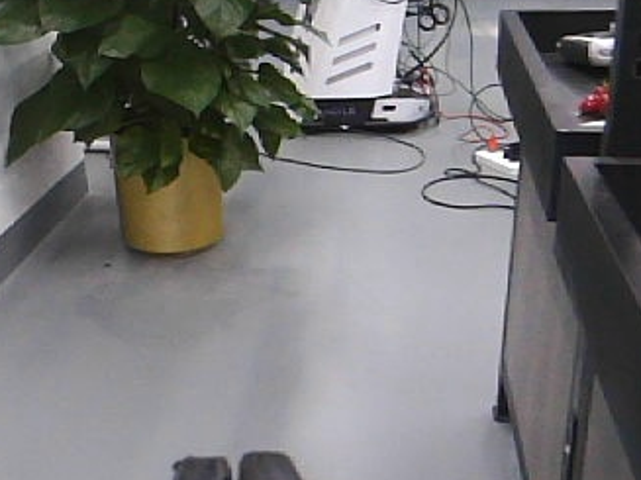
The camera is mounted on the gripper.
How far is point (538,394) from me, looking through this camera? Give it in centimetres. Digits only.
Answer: 149.2
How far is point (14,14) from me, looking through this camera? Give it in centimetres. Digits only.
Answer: 229.1
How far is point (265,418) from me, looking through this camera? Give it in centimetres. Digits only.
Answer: 192.6
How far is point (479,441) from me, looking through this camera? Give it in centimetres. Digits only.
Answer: 186.4
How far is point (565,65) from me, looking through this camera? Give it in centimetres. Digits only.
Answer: 164.3
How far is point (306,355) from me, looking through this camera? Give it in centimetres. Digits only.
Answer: 217.4
